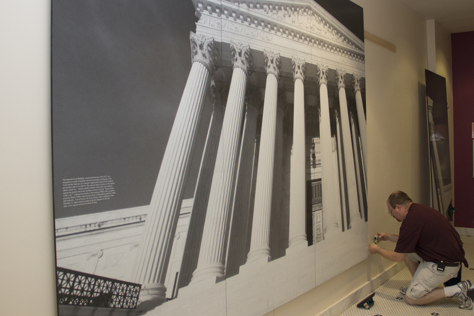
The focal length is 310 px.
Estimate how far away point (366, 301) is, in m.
2.734
